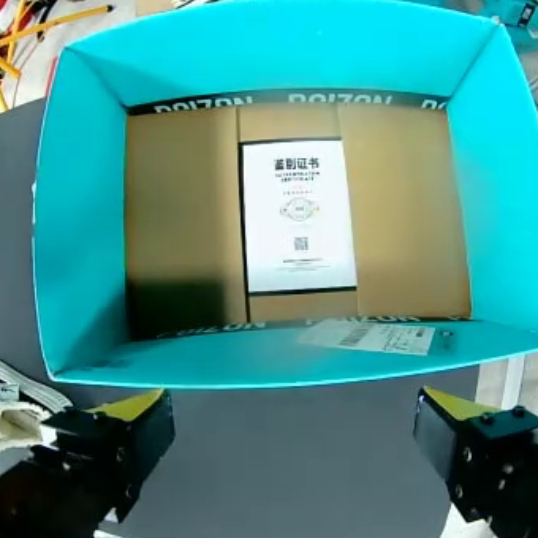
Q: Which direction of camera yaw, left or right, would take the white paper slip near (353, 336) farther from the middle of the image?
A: Left
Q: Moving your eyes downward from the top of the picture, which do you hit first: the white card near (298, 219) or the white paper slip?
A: The white card
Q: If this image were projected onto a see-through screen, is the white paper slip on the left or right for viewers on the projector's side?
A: Right
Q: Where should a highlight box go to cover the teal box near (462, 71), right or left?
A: Right
